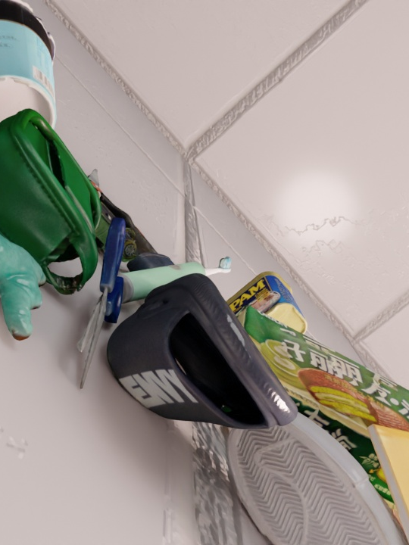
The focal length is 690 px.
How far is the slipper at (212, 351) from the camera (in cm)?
49.6
